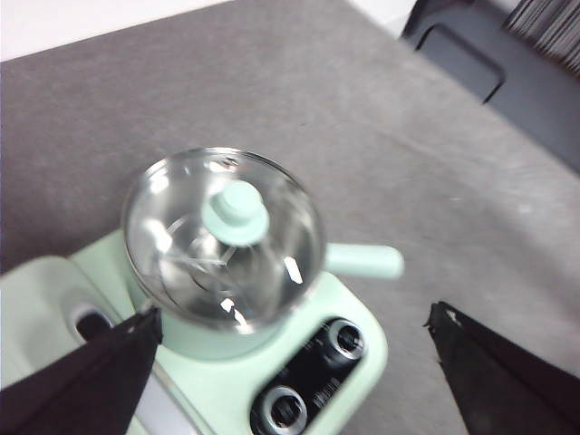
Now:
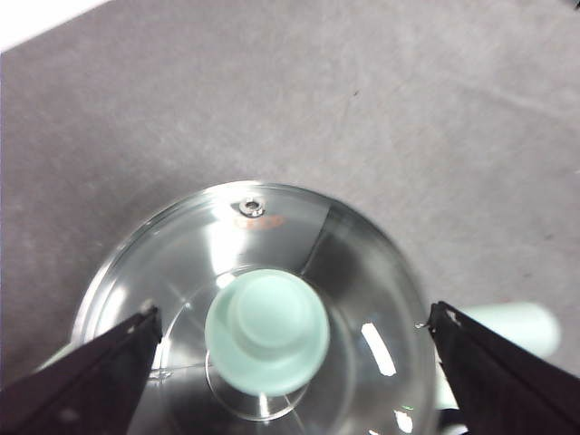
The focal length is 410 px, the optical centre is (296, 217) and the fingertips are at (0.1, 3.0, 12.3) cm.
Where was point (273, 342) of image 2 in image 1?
[240, 211]
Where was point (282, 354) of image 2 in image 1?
[243, 224]
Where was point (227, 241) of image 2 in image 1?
[211, 185]
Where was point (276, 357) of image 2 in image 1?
[240, 225]
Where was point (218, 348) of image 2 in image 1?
[210, 219]
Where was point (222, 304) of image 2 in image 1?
[214, 199]
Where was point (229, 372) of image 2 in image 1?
[216, 230]
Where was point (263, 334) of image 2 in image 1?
[235, 208]
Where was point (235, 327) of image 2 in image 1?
[221, 204]
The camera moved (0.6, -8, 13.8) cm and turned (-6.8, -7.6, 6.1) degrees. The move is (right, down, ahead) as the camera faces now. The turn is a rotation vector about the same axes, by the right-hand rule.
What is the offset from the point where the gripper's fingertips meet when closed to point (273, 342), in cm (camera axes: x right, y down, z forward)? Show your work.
Match in image 1: (240, 211)
Lens distortion: small
With the camera's turn undone = (240, 211) rotated by (6.8, 7.6, -6.1) degrees = (292, 165)
Shift in y = 165 - 342 = -177 px
Pixels from centre = 165 - 217 = -52 px
Depth = (focal length * move down - pixels from centre * move ahead) / shift = (410 * (-8) - (-52) * 13.8) / (-177) = (-3280 - (-717.6)) / (-177) = -2562.4 / (-177) = 14.5 cm
Right of the camera = (x - centre x) * depth / focal length = (273 - 296) * 14.5 / 410 = -0.8 cm
Down from the camera = (y - centre y) * depth / focal length = (342 - 217) * 14.5 / 410 = 4.4 cm
From the fingertips = (right, down, depth) - fingertips = (-0.8, 4.4, 14.5) - (0.1, 3.0, 12.3) = (-0.9, 1.4, 2.2) cm
Would the fingertips close on that exact spot? no
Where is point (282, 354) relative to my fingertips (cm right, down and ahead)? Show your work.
Match in image 1: (243, 224)
Lens distortion: small
With the camera's turn undone = (243, 224) rotated by (6.8, 7.6, -6.1) degrees = (296, 178)
Shift in y = 178 - 354 = -176 px
Pixels from centre = 178 - 217 = -39 px
Depth = (focal length * move down - pixels from centre * move ahead) / shift = (410 * (-8) - (-39) * 13.8) / (-176) = (-3280 - (-538.2)) / (-176) = -2741.8 / (-176) = 15.6 cm
Right of the camera = (x - centre x) * depth / focal length = (282 - 296) * 15.6 / 410 = -0.5 cm
Down from the camera = (y - centre y) * depth / focal length = (354 - 217) * 15.6 / 410 = 5.2 cm
From the fingertips = (right, down, depth) - fingertips = (-0.5, 5.2, 15.6) - (0.1, 3.0, 12.3) = (-0.6, 2.2, 3.3) cm
Would the fingertips close on that exact spot? no
